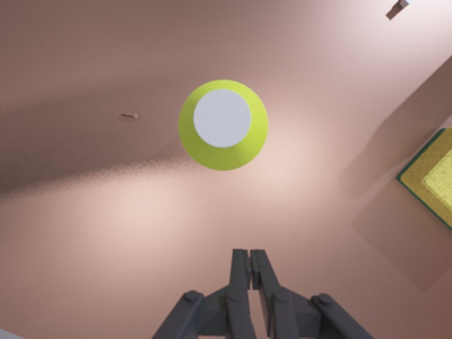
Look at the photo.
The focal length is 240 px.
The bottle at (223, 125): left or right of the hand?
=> Left for the bottle at (223, 125).
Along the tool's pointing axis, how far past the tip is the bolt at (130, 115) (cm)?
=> About 14.2 centimetres.
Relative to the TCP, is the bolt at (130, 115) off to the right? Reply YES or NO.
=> NO
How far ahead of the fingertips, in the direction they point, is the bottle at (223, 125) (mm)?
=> Roughly 17 millimetres ahead of the tips.
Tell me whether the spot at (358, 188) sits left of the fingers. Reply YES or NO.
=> NO
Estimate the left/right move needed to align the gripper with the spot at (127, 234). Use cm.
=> 11.9 centimetres left, roughly.
